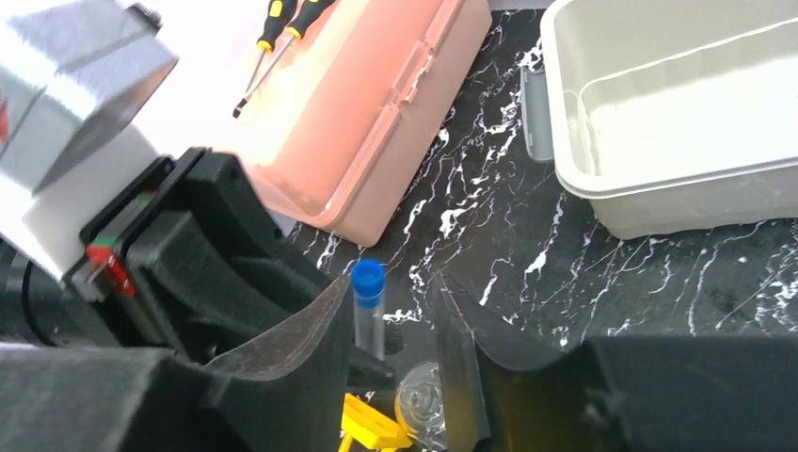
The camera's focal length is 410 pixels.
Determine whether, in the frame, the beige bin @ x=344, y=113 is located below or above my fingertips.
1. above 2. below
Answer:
1.
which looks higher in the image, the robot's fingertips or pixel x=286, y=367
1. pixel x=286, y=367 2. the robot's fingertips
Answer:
2.
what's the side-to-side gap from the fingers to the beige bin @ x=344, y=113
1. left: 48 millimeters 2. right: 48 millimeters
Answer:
1.
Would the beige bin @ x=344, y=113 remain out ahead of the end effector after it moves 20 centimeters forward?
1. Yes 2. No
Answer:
1.
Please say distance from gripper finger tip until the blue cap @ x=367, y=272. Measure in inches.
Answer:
0.3 inches
